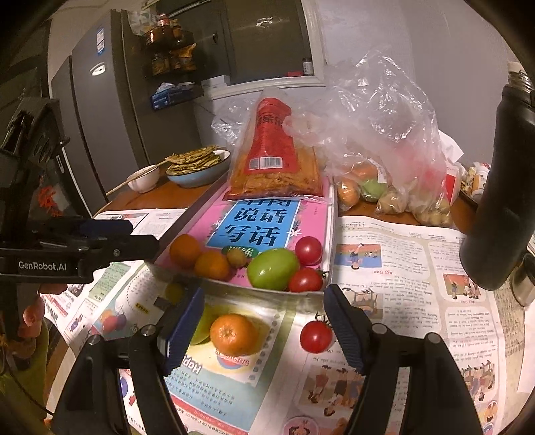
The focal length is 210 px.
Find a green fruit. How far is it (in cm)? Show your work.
Pixel: (270, 271)
Edge pixels: (248, 265), (296, 271)
Size in pixels = √((296 − 248)² + (271 − 265)²) = 48 px
Real size ≈ 4.6 cm
Depth = focal length × real size ÷ size in pixels = 210 × 4.6 ÷ 48 = 20.1 cm
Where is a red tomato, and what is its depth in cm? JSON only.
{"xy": [316, 334], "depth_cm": 15.2}
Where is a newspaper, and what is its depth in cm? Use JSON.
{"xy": [404, 274], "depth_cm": 20.3}
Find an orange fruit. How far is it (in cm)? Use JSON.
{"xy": [184, 250], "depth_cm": 23.1}
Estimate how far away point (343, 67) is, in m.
0.232
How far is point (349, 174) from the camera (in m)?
0.305
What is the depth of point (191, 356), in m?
0.167
